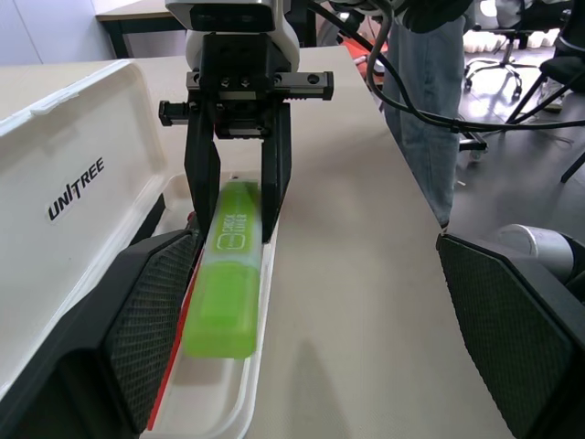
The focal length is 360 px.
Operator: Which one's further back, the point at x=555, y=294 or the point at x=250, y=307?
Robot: point at x=250, y=307
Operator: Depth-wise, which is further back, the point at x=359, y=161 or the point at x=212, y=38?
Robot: point at x=359, y=161
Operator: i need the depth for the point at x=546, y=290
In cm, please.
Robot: 6.6
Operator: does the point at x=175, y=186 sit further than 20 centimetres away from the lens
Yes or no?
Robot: Yes.
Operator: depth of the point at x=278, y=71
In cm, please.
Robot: 19.6
